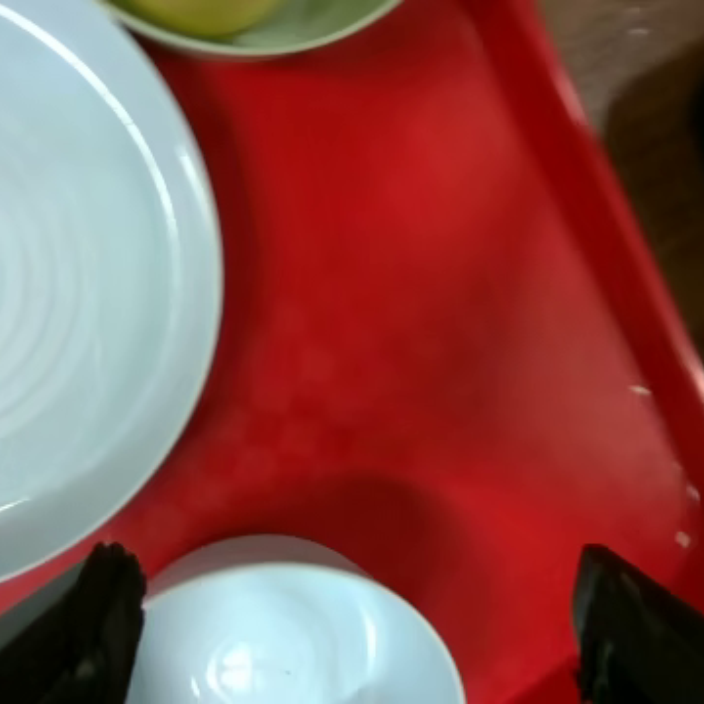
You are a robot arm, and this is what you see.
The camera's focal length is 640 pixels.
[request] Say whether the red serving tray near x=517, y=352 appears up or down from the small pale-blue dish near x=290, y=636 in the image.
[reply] up
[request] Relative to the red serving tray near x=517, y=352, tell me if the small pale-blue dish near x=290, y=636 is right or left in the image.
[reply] left
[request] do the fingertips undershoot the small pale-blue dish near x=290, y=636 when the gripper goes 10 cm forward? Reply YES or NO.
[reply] NO
